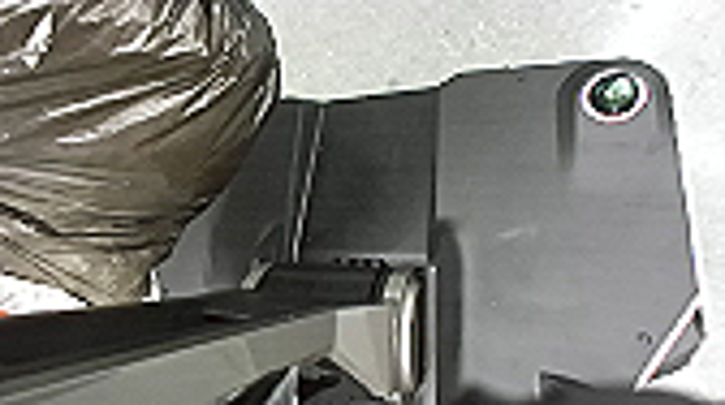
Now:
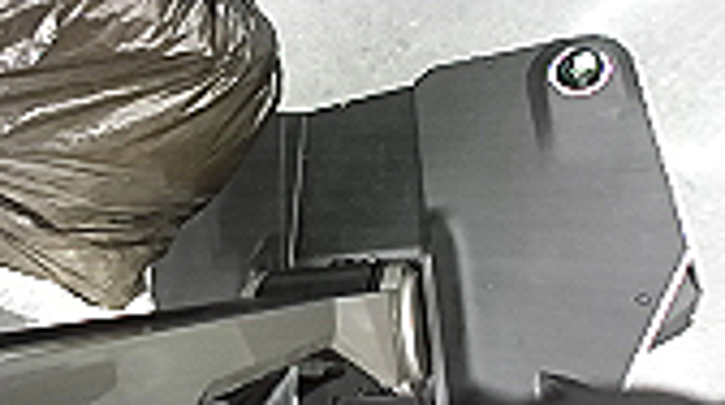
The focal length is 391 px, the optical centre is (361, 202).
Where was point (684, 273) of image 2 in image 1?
[689, 319]
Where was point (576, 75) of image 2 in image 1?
[609, 100]
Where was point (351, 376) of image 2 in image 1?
[345, 385]
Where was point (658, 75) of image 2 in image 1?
[689, 100]
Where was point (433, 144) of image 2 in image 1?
[451, 153]
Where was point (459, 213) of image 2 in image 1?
[469, 228]
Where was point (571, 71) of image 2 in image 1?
[605, 95]
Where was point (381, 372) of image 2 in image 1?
[374, 383]
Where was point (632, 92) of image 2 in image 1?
[664, 126]
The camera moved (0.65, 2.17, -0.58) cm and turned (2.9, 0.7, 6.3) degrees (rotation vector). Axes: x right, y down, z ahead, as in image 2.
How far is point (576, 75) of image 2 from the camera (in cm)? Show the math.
Same point in image 1: (609, 100)
Lens distortion: small
With the camera's turn undone = (609, 100) rotated by (-2.9, -0.7, -6.3) degrees = (588, 96)
Parallax in y = 96 − 75 = 21 px
Pixels from centre = 96 − 202 = -106 px
Depth = (focal length × move down − pixels from centre × move ahead) / parallax = (391 × 2.17 − (-106) × (-0.58)) / 21 = (848.47 − 61.48) / 21 = 786.99 / 21 = 37.5 cm
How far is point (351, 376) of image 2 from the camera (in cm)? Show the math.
Same point in image 1: (345, 385)
Lens distortion: small
With the camera's turn undone = (345, 385) rotated by (-2.9, -0.7, -6.3) degrees = (362, 411)
Parallax in y = 411 − 376 = 35 px
Pixels from centre = 411 − 202 = 209 px
Depth = (focal length × move down − pixels from centre × move ahead) / parallax = (391 × 2.17 − 209 × (-0.58)) / 35 = (848.47 − (-121.22)) / 35 = 969.69 / 35 = 27.7 cm
